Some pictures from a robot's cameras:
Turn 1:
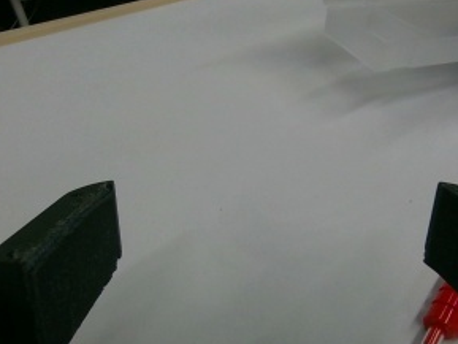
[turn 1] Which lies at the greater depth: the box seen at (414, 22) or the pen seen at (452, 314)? The box
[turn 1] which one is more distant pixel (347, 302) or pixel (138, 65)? Pixel (138, 65)
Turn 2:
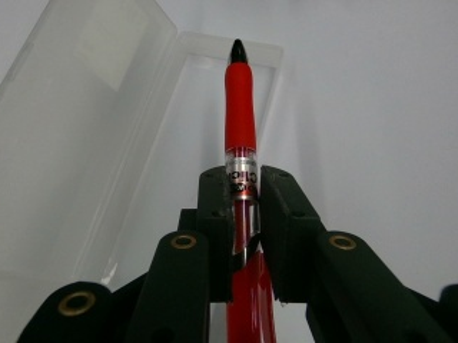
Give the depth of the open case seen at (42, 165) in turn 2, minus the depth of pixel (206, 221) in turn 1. -3.8 centimeters
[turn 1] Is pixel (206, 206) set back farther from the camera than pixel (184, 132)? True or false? False
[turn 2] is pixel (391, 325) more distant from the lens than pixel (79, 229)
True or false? False
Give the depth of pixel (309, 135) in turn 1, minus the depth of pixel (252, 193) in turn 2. 13.9 centimeters
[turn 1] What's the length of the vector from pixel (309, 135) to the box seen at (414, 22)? 14.5 centimeters
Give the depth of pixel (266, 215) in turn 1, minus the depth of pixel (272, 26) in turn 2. -4.4 centimeters
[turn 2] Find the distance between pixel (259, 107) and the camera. 20.7 centimeters
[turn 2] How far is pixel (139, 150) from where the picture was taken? 20.4 centimeters
